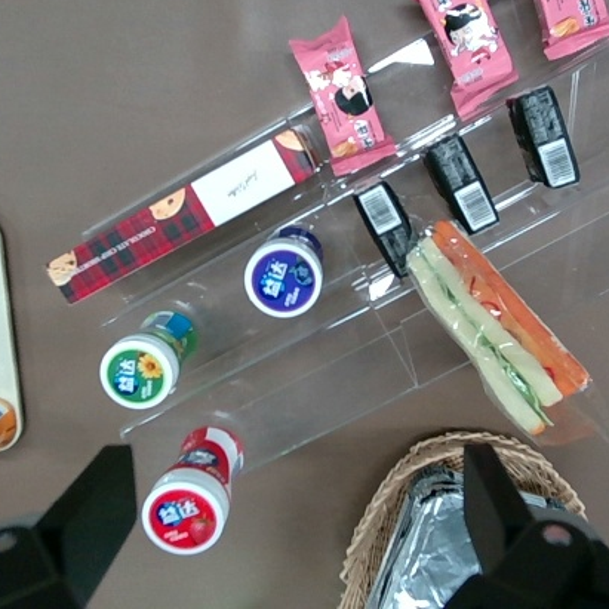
Determine the physical width of the small black packet near column 538, row 126. In inches, please.
1.4 inches.
What is the true length of the small black packet near column 538, row 126, not its size in pixels in inches?
2.9 inches.
